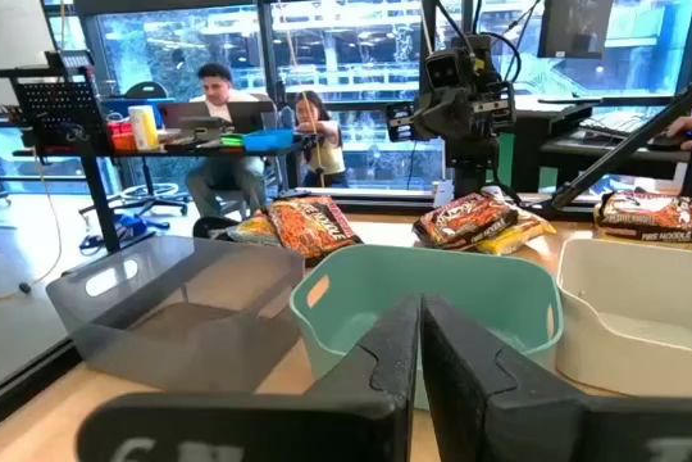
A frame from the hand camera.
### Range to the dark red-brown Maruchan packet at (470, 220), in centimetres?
roughly 58.1 centimetres

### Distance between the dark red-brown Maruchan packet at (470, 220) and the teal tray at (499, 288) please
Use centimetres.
roughly 19.3 centimetres

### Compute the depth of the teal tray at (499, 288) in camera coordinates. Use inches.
roughly 15.9 inches

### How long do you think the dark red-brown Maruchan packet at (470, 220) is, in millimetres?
roughly 132 millimetres

